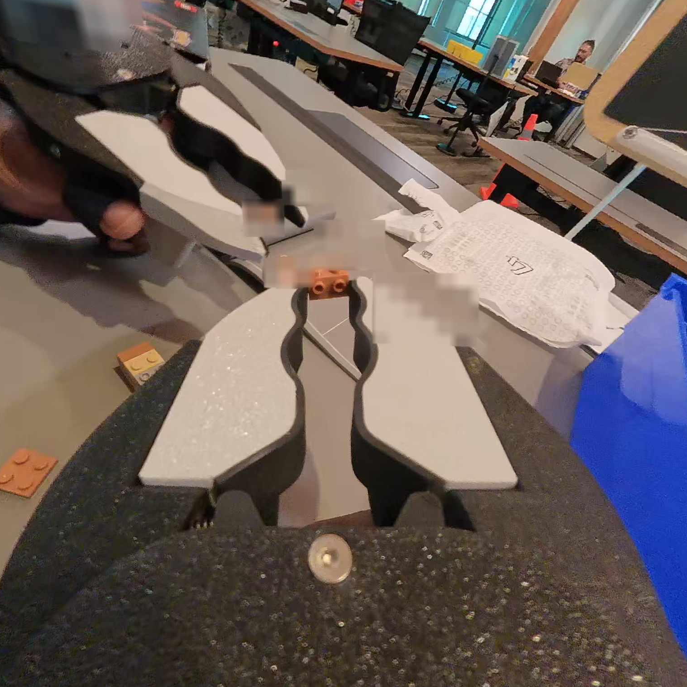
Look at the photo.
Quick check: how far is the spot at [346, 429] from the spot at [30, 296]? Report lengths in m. ~0.197 meters
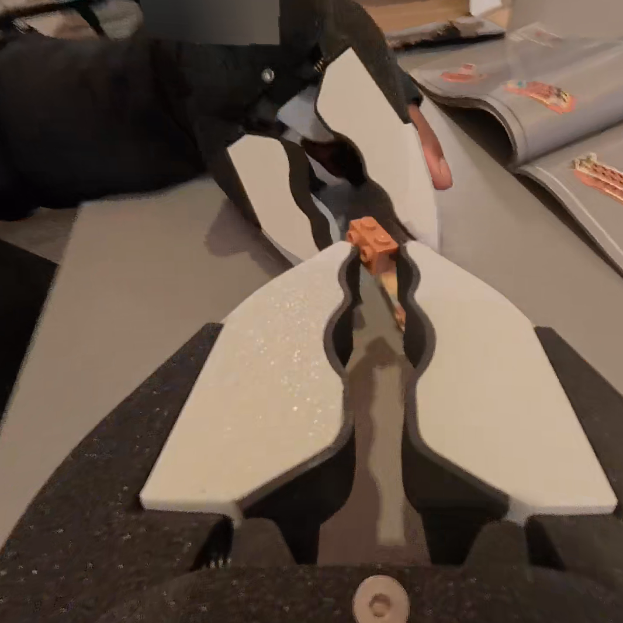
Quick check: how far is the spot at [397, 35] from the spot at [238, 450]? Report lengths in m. ~0.406 meters
